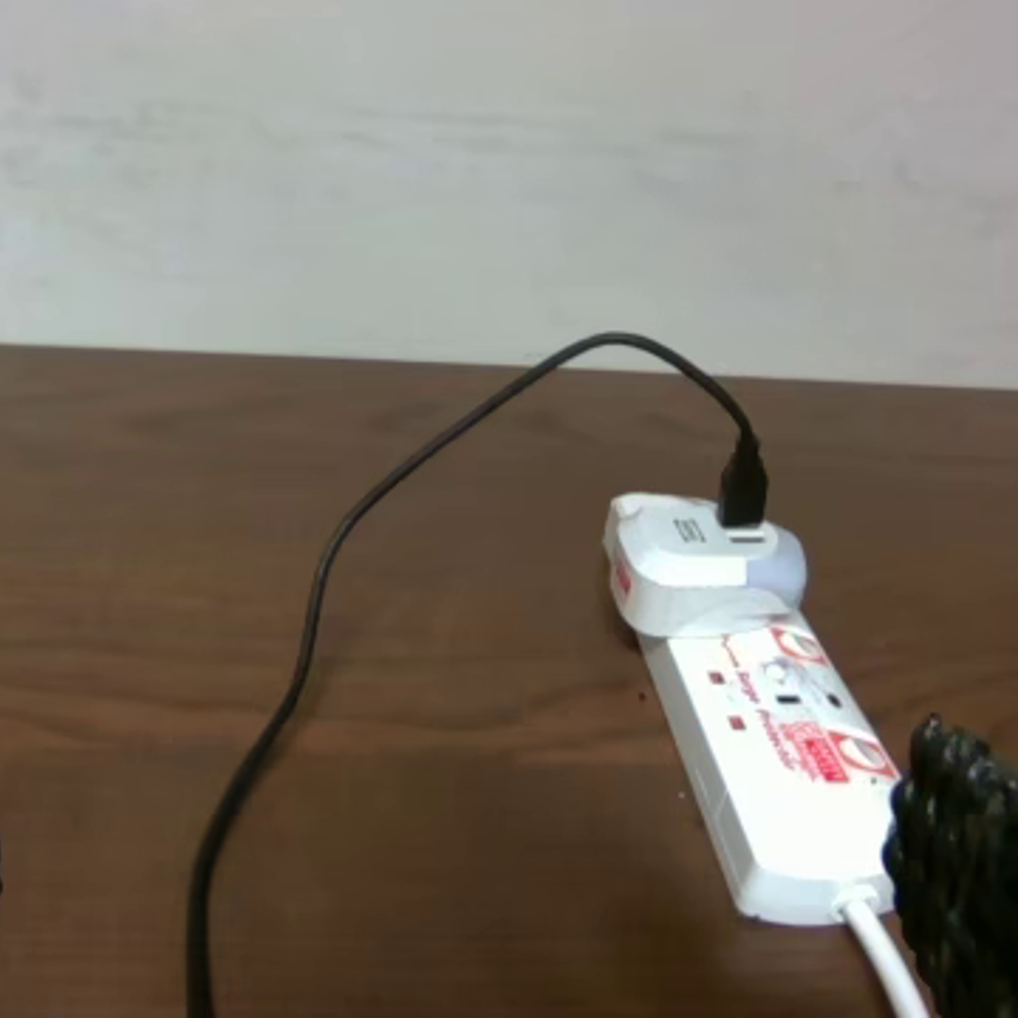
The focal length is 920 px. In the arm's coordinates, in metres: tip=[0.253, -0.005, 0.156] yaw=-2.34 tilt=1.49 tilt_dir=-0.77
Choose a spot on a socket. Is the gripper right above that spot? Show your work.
Socket: pixel (770, 739)
Where the gripper would land: below the picture
Offset right in the picture ≈ 0.114 m
Offset up in the picture ≈ 0.154 m
Picture right, in the arm's axes = (cos(yaw), sin(yaw)) = (cos(-2.34), sin(-2.34)) = (-0.696, -0.718)
Picture up, in the arm's axes = (-sin(yaw), cos(yaw)) = (0.718, -0.696)
Move = offset right × picture right + offset up × picture up = 0.114 × (-0.696, -0.718) + 0.154 × (0.718, -0.696) = (0.031, -0.189) m
Target = tip + move = (0.253, -0.005) + (0.031, -0.189) = (0.284, -0.194) m
Length of the move = √(0.031² + (-0.189)²) = 0.192 m
Lined up (within 0.02 m)? 0.192 ≥ 0.02, so no
